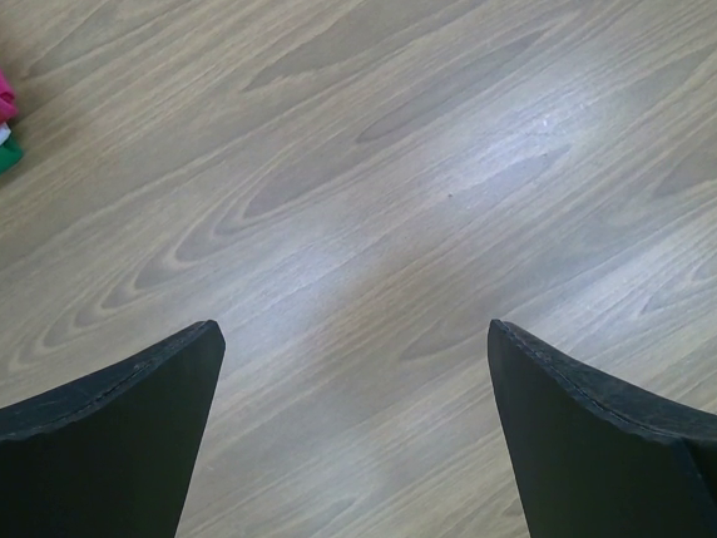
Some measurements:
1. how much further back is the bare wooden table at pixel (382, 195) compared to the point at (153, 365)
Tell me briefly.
by 0.241 m
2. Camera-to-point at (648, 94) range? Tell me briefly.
Around 0.345 m.
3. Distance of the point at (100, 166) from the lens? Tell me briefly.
0.352 m or so.
